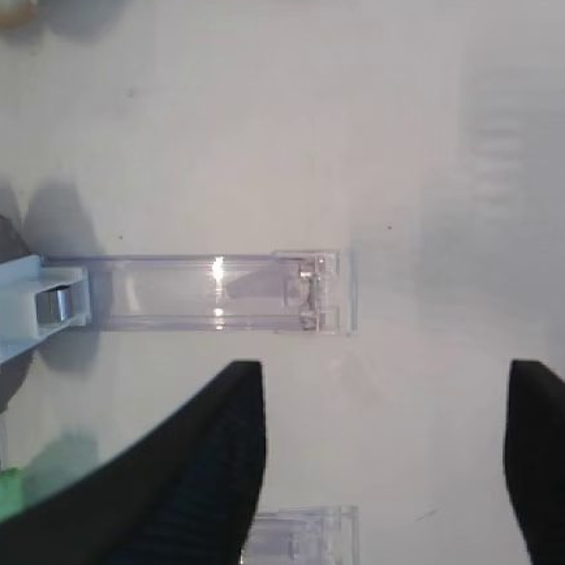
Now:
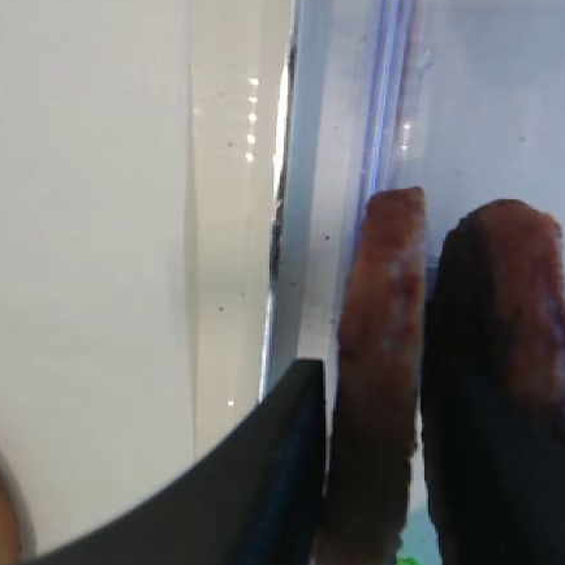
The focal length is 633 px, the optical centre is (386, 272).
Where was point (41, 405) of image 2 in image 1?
out of view
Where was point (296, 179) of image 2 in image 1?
out of view
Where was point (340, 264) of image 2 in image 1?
out of view
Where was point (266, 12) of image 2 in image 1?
out of view
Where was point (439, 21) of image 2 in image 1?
out of view
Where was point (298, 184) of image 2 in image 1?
out of view
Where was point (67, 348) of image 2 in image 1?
out of view
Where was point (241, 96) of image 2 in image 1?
out of view
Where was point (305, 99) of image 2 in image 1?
out of view
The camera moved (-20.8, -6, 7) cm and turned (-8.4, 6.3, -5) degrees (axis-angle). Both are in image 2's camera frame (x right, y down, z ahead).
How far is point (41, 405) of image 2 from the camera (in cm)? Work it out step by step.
In image 1: out of view, so can't triangulate
Depth: about 19.3 cm
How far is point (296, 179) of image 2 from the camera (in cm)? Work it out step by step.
In image 1: out of view, so can't triangulate
Depth: about 18.3 cm
